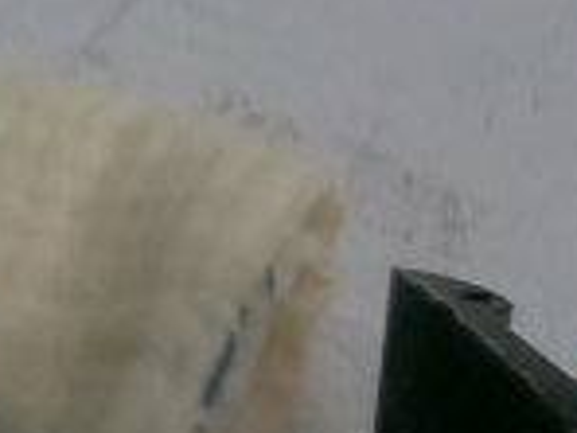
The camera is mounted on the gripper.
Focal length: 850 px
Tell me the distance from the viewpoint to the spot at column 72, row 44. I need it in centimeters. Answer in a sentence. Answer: Looking through the camera, the spot at column 72, row 44 is about 15.6 centimeters away.
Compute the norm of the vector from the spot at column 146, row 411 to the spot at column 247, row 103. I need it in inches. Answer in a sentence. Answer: In the real scene, the spot at column 146, row 411 and the spot at column 247, row 103 are separated by 3.0 inches, point to point.
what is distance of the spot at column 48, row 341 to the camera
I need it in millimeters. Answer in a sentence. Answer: In camera coordinates, the spot at column 48, row 341 has a depth of 95 millimeters.
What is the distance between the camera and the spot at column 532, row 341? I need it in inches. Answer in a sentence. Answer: Looking through the camera, the spot at column 532, row 341 is about 5.1 inches away.
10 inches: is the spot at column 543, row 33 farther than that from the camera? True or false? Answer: false
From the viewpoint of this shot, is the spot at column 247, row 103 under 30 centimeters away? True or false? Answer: true
